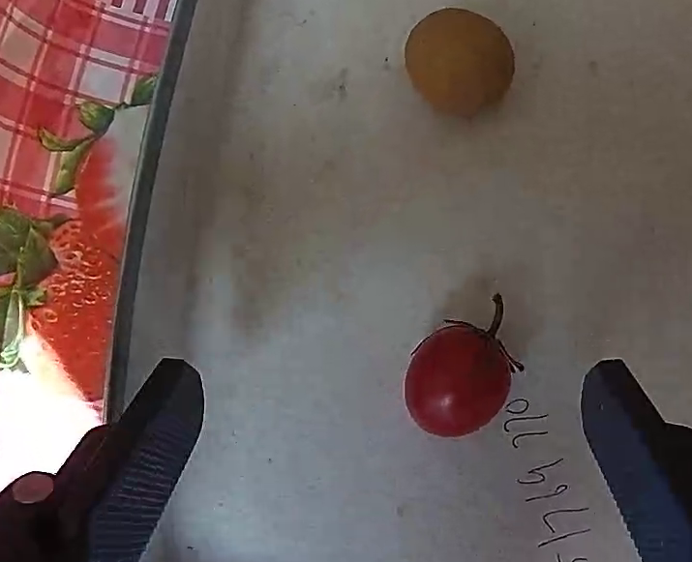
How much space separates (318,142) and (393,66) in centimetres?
2.7

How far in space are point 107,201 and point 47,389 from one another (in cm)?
5.1

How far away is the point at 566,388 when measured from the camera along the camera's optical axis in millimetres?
132

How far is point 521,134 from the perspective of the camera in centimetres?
13.8

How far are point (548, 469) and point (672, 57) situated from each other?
0.111 metres

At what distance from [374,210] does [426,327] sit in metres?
0.030

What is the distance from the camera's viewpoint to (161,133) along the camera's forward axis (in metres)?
0.119

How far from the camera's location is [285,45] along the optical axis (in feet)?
0.483

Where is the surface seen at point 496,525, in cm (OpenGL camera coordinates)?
(3.5, -6.0, -13.2)

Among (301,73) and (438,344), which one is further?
(301,73)

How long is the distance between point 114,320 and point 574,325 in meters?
0.101

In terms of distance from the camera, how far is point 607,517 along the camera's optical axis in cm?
12.8

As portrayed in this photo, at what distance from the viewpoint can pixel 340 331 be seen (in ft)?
0.459

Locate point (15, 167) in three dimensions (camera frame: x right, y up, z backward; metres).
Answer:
(-0.082, 0.025, -0.130)

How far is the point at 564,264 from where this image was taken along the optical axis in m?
0.134

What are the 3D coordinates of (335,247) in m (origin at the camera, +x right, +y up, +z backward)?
(-0.003, 0.008, -0.142)

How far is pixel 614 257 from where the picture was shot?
13.3 centimetres

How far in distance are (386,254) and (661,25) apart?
0.098m

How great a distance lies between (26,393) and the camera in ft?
0.445

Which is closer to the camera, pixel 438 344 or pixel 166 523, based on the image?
pixel 438 344

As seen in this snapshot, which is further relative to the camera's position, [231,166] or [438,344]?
[231,166]
